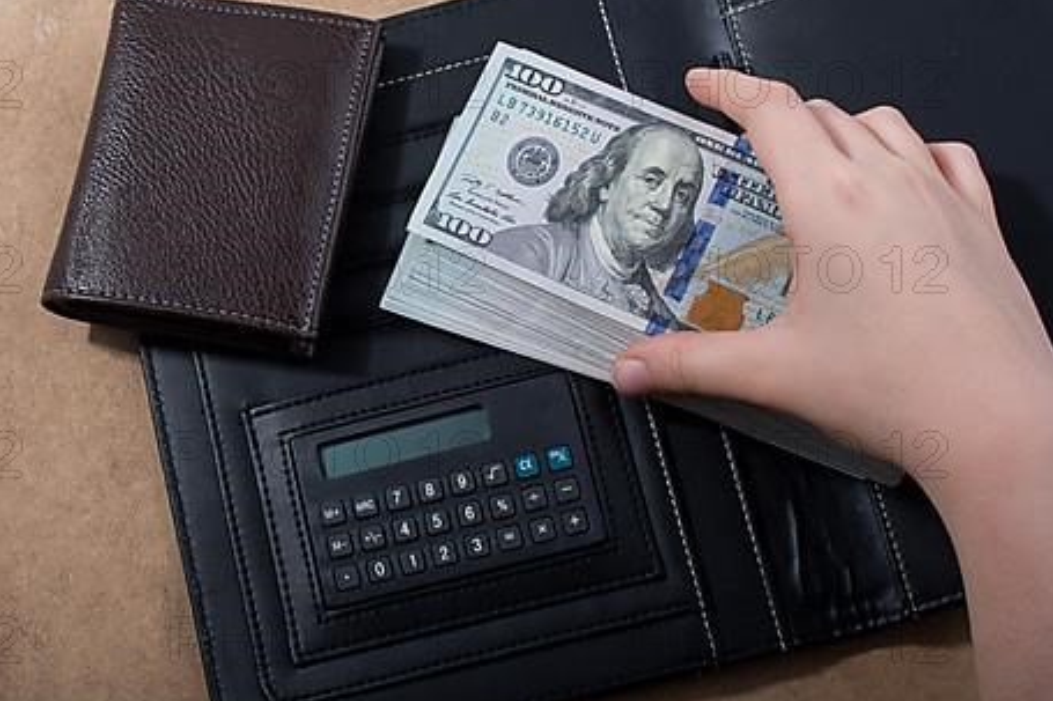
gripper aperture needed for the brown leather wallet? I'd say 3.0 in.
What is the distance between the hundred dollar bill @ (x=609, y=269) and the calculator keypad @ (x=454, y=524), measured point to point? They're about 3.5 in apart.
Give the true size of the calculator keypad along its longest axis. My estimate is 3.2 in.
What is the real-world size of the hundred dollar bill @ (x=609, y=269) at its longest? Probably 6.5 in.
